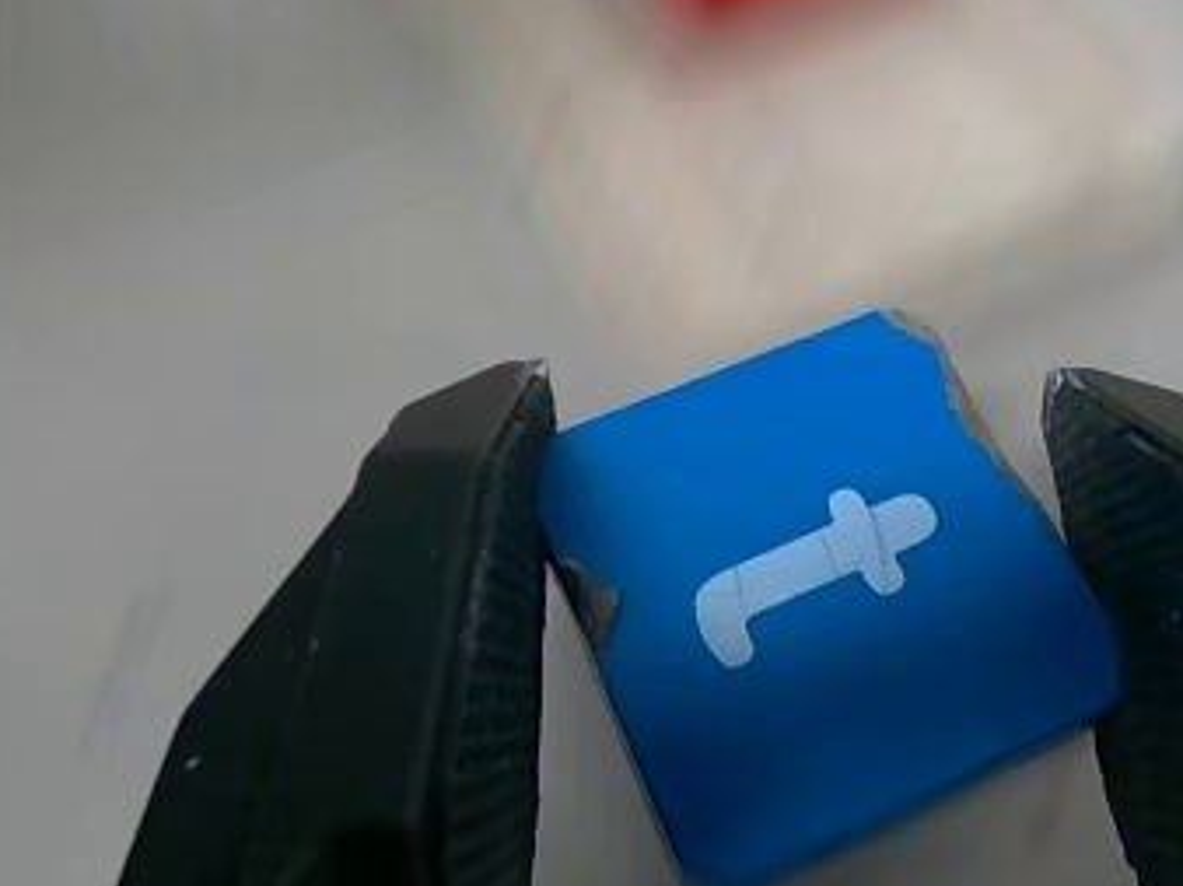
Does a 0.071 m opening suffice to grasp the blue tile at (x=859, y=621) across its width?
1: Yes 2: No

1

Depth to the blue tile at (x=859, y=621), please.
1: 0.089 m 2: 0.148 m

1

